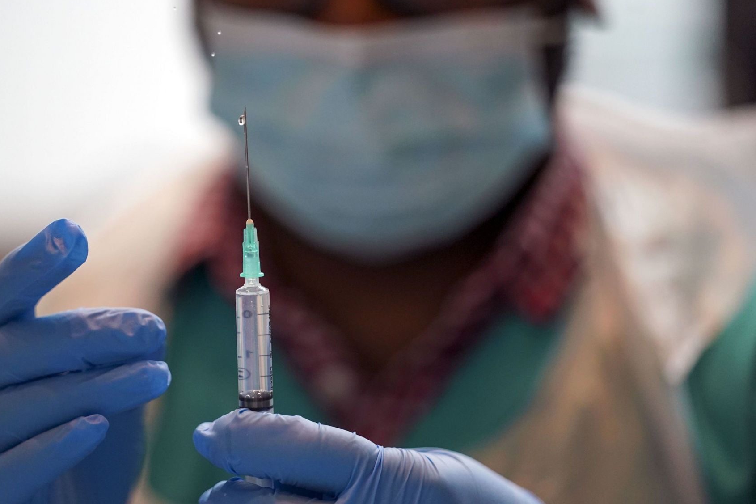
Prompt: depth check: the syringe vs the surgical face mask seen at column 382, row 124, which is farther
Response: surgical face mask

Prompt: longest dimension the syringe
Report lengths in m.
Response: 0.114

